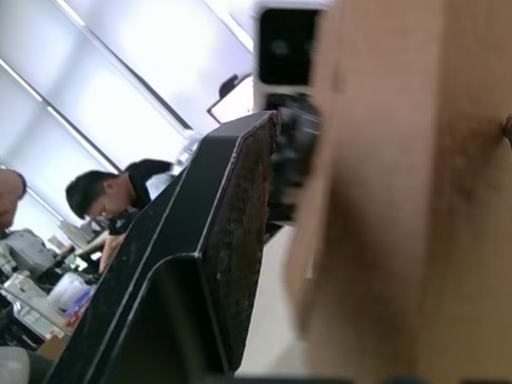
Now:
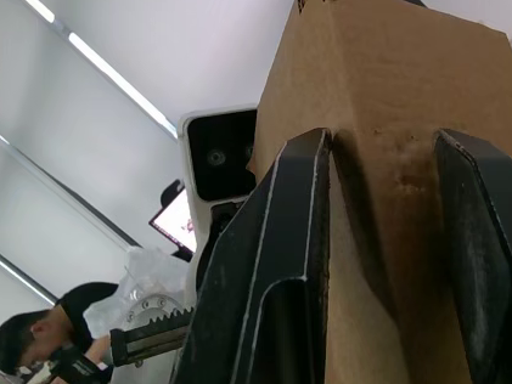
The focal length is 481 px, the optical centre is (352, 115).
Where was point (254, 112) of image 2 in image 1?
moved
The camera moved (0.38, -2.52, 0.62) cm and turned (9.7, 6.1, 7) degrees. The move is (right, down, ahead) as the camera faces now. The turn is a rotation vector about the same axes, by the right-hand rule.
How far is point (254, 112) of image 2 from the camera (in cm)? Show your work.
Same point in image 1: it moved, so can't triangulate
Depth by eye ≈ 22.4 cm
